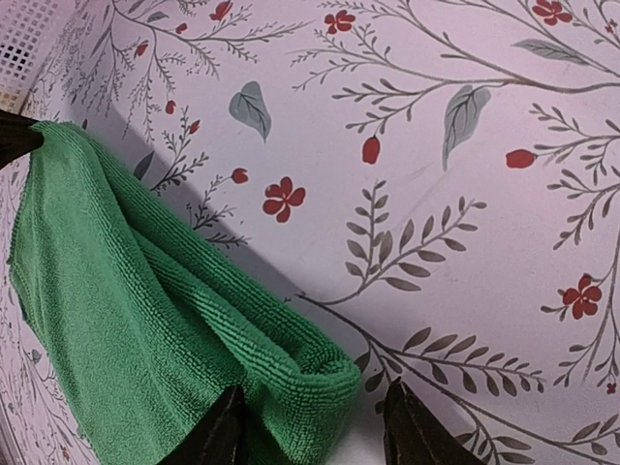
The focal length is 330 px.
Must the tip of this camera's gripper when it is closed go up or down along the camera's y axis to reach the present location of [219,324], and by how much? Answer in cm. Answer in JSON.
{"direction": "up", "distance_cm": 2.2}

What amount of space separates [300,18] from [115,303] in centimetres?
15.6

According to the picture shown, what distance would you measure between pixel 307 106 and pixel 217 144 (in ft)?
0.146

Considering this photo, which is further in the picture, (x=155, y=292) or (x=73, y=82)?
(x=73, y=82)

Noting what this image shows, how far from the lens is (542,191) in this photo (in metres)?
0.084

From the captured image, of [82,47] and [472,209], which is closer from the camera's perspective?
[472,209]

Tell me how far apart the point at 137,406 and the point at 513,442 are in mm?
150

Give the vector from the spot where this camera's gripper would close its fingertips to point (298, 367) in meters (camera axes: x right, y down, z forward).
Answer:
(-0.005, -0.009, 0.006)

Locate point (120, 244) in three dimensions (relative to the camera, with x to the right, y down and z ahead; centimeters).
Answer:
(-7.5, 0.6, 11.5)

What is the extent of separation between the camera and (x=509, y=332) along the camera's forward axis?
0.274ft

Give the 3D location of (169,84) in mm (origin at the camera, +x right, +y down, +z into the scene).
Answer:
(-81, -82, 163)

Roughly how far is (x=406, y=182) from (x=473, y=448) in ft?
0.297

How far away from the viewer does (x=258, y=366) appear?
0.299 ft

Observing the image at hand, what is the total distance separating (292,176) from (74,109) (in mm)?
239

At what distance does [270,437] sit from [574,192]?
123 mm

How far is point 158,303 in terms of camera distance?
0.105 m

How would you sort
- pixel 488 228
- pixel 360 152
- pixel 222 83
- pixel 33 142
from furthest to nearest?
1. pixel 33 142
2. pixel 222 83
3. pixel 360 152
4. pixel 488 228

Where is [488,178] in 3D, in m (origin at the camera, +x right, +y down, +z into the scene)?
(0.055, -0.016, 0.092)

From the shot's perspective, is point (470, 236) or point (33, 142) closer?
point (470, 236)

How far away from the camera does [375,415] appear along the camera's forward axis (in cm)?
9.6

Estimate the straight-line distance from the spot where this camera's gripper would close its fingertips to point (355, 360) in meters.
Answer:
0.018

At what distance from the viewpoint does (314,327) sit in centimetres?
10.7

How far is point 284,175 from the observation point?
0.122m

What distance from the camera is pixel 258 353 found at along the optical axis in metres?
0.093

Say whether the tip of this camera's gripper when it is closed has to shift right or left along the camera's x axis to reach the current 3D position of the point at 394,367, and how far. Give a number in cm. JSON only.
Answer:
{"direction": "right", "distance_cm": 2.5}

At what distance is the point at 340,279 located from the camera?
0.108 meters

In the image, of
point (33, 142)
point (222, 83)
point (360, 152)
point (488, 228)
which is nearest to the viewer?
point (488, 228)
